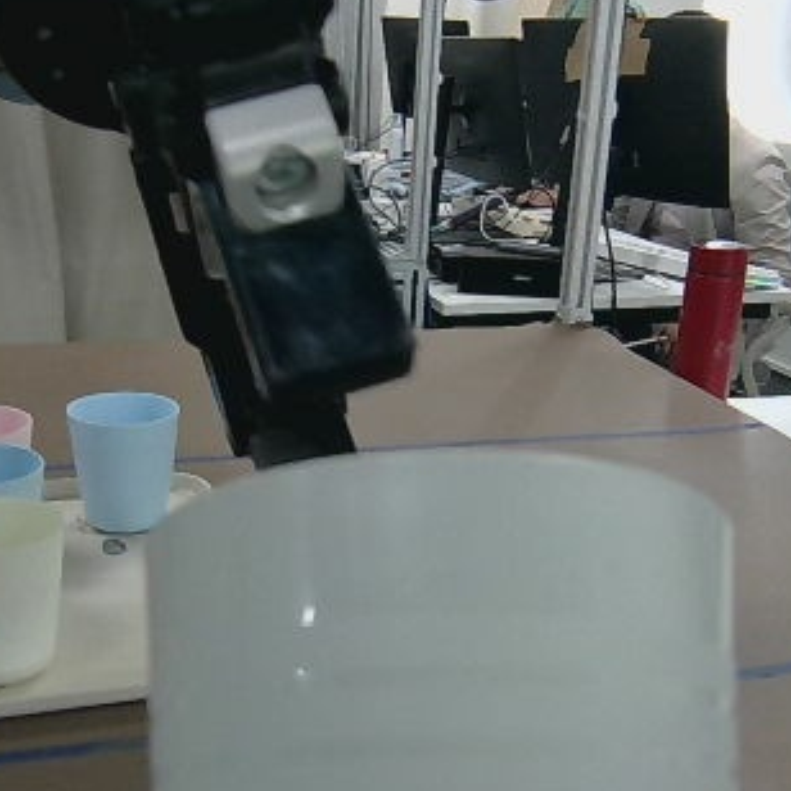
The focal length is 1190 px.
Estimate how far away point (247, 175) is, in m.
0.20
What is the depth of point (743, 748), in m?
0.60
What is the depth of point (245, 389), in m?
0.27
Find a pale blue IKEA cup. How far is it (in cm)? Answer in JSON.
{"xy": [124, 435], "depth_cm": 78.8}
